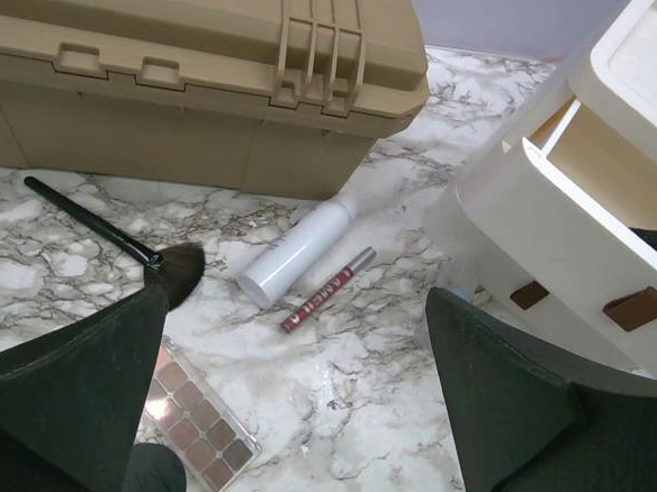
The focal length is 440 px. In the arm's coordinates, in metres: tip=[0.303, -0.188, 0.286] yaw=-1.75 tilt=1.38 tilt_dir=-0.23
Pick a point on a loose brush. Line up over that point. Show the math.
Loose brush: pixel (122, 236)
Where the gripper would land: (216, 407)
Error right in the image ~ -0.102 m
Error up in the image ~ 0.145 m
Image right, in the arm's axes = (cos(yaw), sin(yaw)) = (cos(-1.75), sin(-1.75)) = (-0.178, -0.984)
Image up, in the arm's axes = (-sin(yaw), cos(yaw)) = (0.984, -0.178)
Move = error right * image right + error up * image up = -0.102 * (-0.178, -0.984) + 0.145 * (0.984, -0.178) = (0.161, 0.075) m
New position = tip + move = (0.303, -0.188) + (0.161, 0.075) = (0.464, -0.113) m
Length of the move = sqrt(0.161**2 + 0.075**2) = 0.178 m
Lined up to begin with (within 0.02 m)? 0.178 >= 0.02, so no
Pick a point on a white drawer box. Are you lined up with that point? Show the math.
White drawer box: pixel (559, 236)
Where the gripper would land: (216, 407)
Error right in the image ~ 0.205 m
Error up in the image ~ 0.094 m
Image right, in the arm's axes = (cos(yaw), sin(yaw)) = (cos(-1.75), sin(-1.75)) = (-0.178, -0.984)
Image up, in the arm's axes = (-sin(yaw), cos(yaw)) = (0.984, -0.178)
Move = error right * image right + error up * image up = 0.205 * (-0.178, -0.984) + 0.094 * (0.984, -0.178) = (0.056, -0.218) m
New position = tip + move = (0.303, -0.188) + (0.056, -0.218) = (0.359, -0.406) m
Length of the move = sqrt(0.056**2 + (-0.218)**2) = 0.225 m
Lined up (within 0.02 m)? 0.225 >= 0.02, so no
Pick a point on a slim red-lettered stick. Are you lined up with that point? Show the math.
Slim red-lettered stick: pixel (329, 289)
Where the gripper would land: (216, 407)
Error right in the image ~ 0.099 m
Error up in the image ~ 0.115 m
Image right, in the arm's axes = (cos(yaw), sin(yaw)) = (cos(-1.75), sin(-1.75)) = (-0.178, -0.984)
Image up, in the arm's axes = (-sin(yaw), cos(yaw)) = (0.984, -0.178)
Move = error right * image right + error up * image up = 0.099 * (-0.178, -0.984) + 0.115 * (0.984, -0.178) = (0.096, -0.118) m
New position = tip + move = (0.303, -0.188) + (0.096, -0.118) = (0.399, -0.306) m
Length of the move = sqrt(0.096**2 + (-0.118)**2) = 0.152 m
Lined up (within 0.02 m)? 0.152 >= 0.02, so no
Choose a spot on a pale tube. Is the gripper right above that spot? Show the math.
Pale tube: pixel (295, 253)
Where the gripper would land: (216, 407)
Error right in the image ~ 0.056 m
Error up in the image ~ 0.135 m
Image right, in the arm's axes = (cos(yaw), sin(yaw)) = (cos(-1.75), sin(-1.75)) = (-0.178, -0.984)
Image up, in the arm's axes = (-sin(yaw), cos(yaw)) = (0.984, -0.178)
Move = error right * image right + error up * image up = 0.056 * (-0.178, -0.984) + 0.135 * (0.984, -0.178) = (0.123, -0.079) m
New position = tip + move = (0.303, -0.188) + (0.123, -0.079) = (0.426, -0.267) m
Length of the move = sqrt(0.123**2 + (-0.079)**2) = 0.146 m
Lined up (within 0.02 m)? 0.146 >= 0.02, so no
